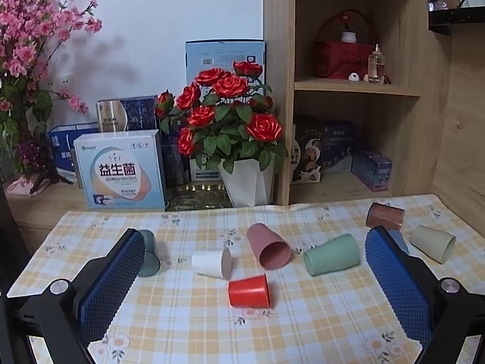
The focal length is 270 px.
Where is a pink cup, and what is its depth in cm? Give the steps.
Position in the image: (273, 253)
Endpoints: (254, 254), (281, 237)
Apparent size = √((281 - 254)² + (254 - 237)²) = 32 px
Physical size ≈ 6.3 cm
Depth = focal length · physical size / apparent size = 270 · 6.3 / 32 = 53.2 cm
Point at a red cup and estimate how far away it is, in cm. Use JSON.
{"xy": [246, 293], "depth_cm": 40.9}
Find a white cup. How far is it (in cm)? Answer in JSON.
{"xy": [209, 263], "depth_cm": 47.8}
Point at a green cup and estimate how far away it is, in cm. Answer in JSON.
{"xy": [340, 253], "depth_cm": 49.2}
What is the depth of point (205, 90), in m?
0.698
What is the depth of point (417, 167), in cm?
77.0
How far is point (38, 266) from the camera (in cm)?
44.6
